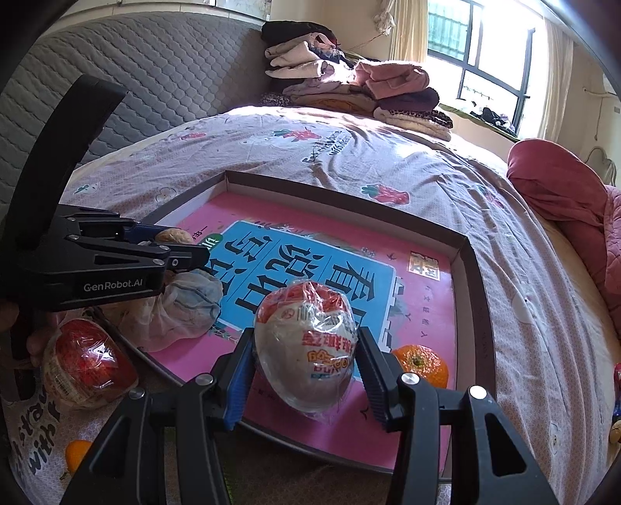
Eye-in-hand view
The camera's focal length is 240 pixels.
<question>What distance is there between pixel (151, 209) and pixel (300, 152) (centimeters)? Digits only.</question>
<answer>28.1</answer>
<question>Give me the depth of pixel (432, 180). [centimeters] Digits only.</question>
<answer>37.6</answer>
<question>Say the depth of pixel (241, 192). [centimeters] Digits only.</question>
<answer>28.1</answer>
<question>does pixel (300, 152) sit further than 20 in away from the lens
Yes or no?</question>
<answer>No.</answer>
